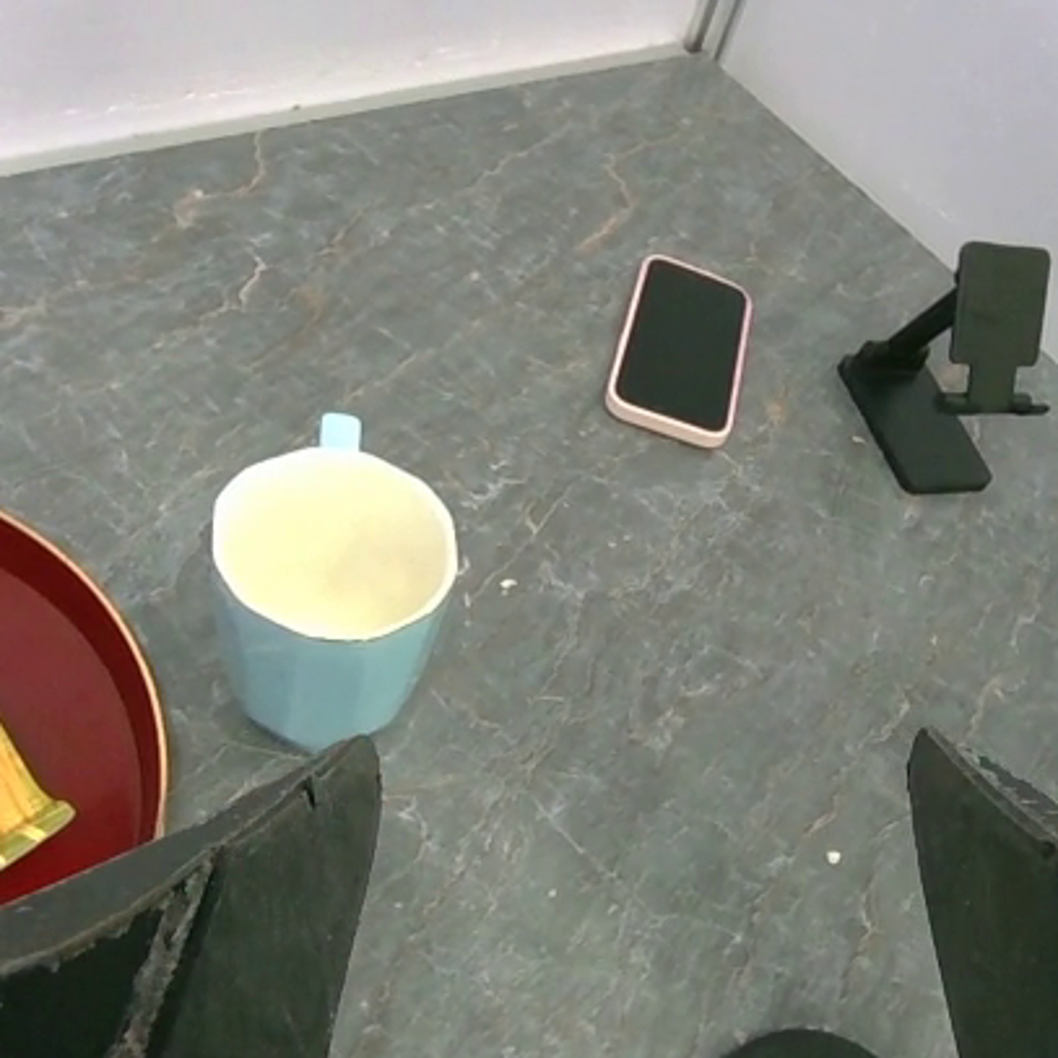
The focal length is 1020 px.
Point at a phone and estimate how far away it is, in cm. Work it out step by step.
Location: (677, 347)
Endpoints: (622, 334), (742, 369)
Span in the image = √((742 - 622)² + (369 - 334)²) = 125 px
Physical span ≈ 7.7 cm
Distance = focal length × physical span / span in the image = 1020 × 7.7 / 125 = 62.8 cm
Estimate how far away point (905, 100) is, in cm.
80.8
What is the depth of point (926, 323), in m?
0.629
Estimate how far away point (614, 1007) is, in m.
0.406
